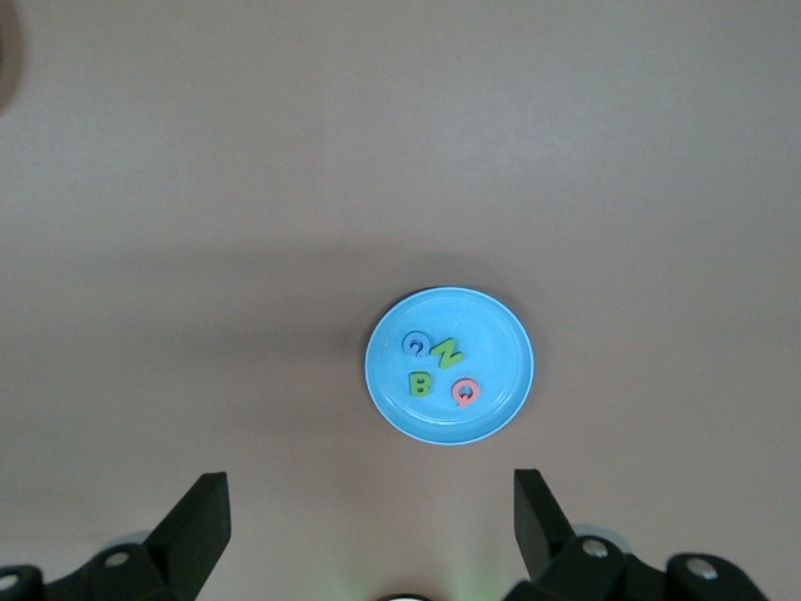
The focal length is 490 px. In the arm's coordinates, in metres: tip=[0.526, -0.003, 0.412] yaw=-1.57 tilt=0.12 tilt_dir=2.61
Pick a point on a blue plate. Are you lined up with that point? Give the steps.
Blue plate: pixel (448, 362)
Where the gripper would land: (412, 274)
Gap right in the image ≈ 0.042 m
Gap up in the image ≈ -0.106 m
Image right, in the arm's axes = (cos(yaw), sin(yaw)) = (cos(-1.57), sin(-1.57)) = (0.001, -1.000)
Image up, in the arm's axes = (-sin(yaw), cos(yaw)) = (1.000, 0.001)
Move = gap right · image right + gap up · image up = 0.042 · (0.001, -1.000) + (-0.106) · (1.000, 0.001) = (-0.106, -0.042) m
Goal = tip + move = (0.526, -0.003) + (-0.106, -0.042) = (0.420, -0.045) m
Distance to move = √((-0.106)² + (-0.042)²) = 0.114 m
Lined up (within 0.02 m)? 0.114 ≥ 0.02, so no
